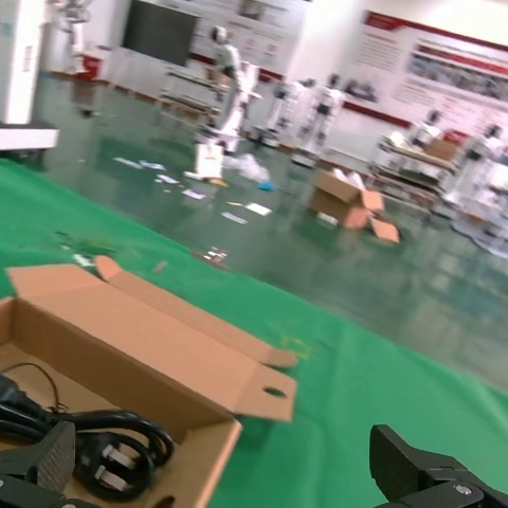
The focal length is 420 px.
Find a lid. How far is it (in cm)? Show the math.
Pixel: (109, 316)
Edge pixels: (14, 269), (291, 412)
Apparent size = sqrt((291 - 14)^2 + (412 - 269)^2) = 312 px
Actual size ≈ 31.7 cm
Distance = focal length * actual size / apparent size = 420 * 31.7 / 312 = 42.7 cm
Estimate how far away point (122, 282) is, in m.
0.57
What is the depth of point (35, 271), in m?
0.47
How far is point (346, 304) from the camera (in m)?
2.67
